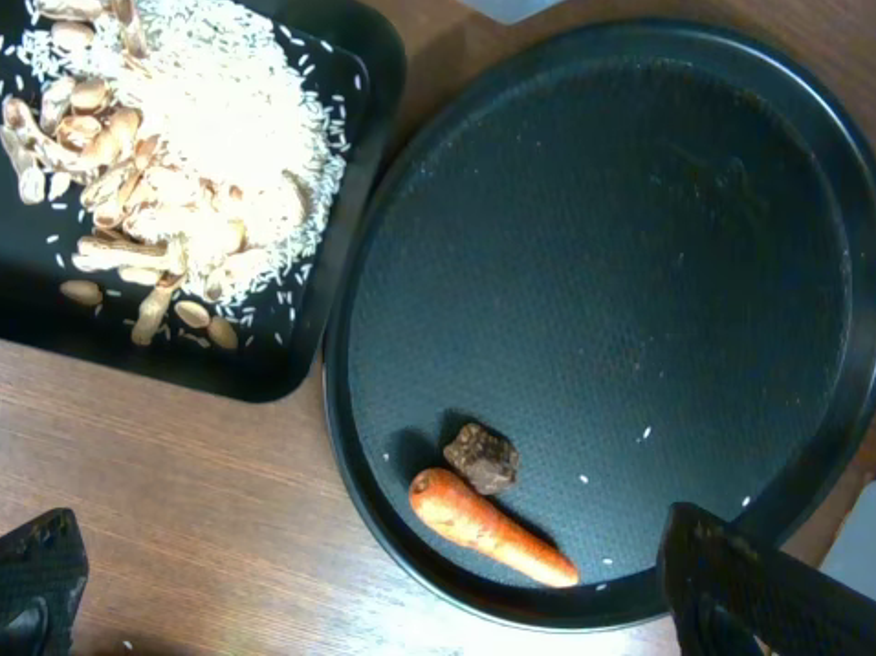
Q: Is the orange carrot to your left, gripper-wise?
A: No.
